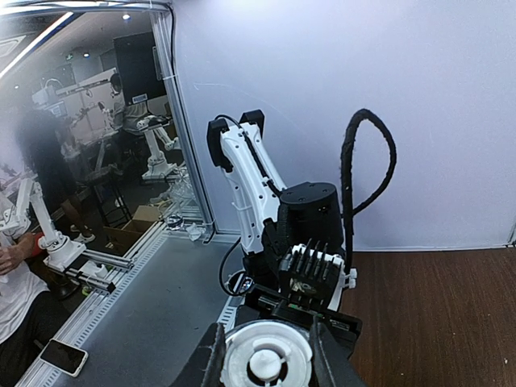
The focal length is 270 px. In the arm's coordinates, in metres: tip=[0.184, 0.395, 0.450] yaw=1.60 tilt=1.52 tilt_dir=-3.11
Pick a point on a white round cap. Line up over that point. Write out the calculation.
White round cap: pixel (266, 362)
Going straight down, the gripper lands at: (266, 338)
Offset right in the image ≈ 0.001 m
Offset up in the image ≈ -0.013 m
Image right, in the arm's axes = (cos(yaw), sin(yaw)) = (cos(1.60), sin(1.60)) = (-0.029, 1.000)
Image up, in the arm's axes = (-sin(yaw), cos(yaw)) = (-1.000, -0.029)
Move = offset right × image right + offset up × image up = 0.001 × (-0.029, 1.000) + (-0.013) × (-1.000, -0.029) = (0.013, 0.001) m
New position = tip + move = (0.184, 0.395) + (0.013, 0.001) = (0.197, 0.396) m
Length of the move = √(0.013² + 0.001²) = 0.013 m
Already lined up (within 0.02 m)? 0.013 < 0.02, so yes
